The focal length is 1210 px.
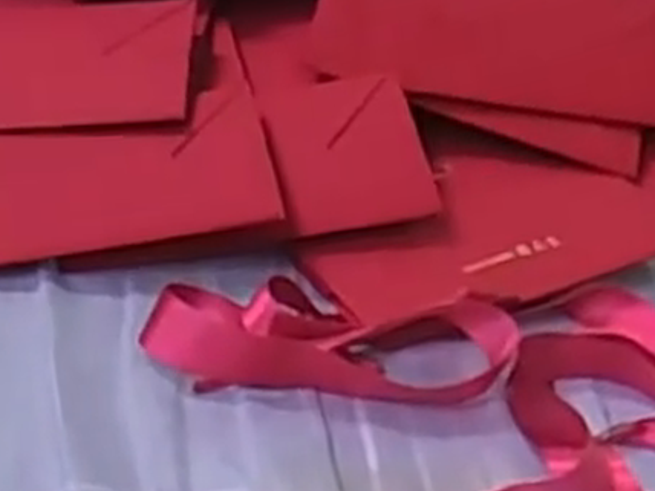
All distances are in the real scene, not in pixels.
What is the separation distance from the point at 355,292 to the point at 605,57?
0.536 ft

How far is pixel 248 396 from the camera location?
1.289 feet

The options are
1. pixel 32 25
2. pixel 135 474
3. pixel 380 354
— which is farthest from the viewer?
pixel 32 25

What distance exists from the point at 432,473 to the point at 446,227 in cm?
11.6

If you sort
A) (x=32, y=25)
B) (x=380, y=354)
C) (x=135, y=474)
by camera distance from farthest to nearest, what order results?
(x=32, y=25), (x=380, y=354), (x=135, y=474)

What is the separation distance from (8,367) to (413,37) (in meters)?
0.22

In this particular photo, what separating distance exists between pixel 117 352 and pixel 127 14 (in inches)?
5.87

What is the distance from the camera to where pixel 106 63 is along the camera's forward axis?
1.526ft

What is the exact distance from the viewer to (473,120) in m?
0.50

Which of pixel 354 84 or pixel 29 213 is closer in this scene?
pixel 29 213

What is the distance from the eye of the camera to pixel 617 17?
0.54 metres

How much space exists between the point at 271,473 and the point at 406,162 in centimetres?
14.8

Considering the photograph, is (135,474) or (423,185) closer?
(135,474)

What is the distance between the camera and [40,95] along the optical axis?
1.505 ft

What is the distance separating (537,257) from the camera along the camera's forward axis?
0.45 m

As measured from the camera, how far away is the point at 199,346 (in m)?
0.39

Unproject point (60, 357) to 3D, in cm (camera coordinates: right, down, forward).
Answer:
(-8.7, 3.6, 38.8)

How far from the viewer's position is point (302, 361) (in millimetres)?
389

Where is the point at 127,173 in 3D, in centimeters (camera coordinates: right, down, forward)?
(-7.3, -2.7, 44.3)

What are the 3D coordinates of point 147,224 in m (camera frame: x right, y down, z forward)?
(-0.064, -0.008, 0.434)

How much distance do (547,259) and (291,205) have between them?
0.305 ft

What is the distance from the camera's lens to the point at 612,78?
0.52 meters
